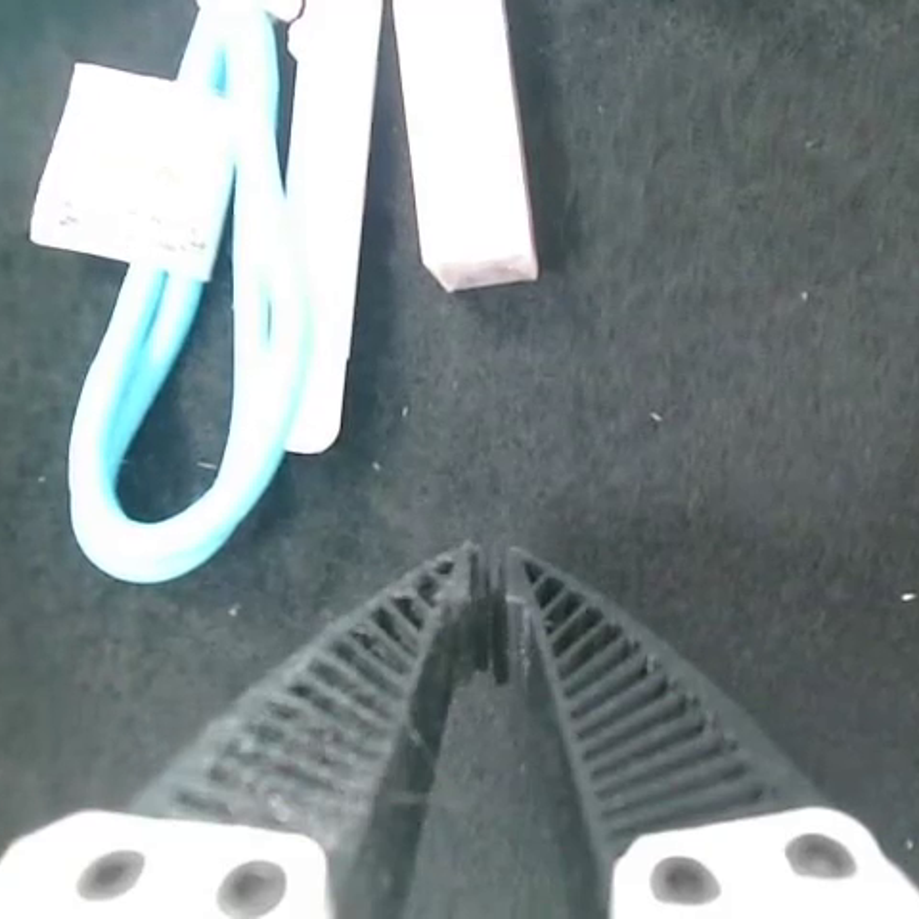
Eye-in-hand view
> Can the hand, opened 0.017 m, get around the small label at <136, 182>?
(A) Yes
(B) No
(B) No
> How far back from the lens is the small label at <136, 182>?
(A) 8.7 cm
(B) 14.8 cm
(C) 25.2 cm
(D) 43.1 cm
(B) 14.8 cm
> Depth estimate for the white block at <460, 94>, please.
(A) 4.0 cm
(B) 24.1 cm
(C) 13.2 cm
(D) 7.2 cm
(C) 13.2 cm
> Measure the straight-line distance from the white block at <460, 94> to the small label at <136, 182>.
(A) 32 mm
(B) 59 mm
(B) 59 mm
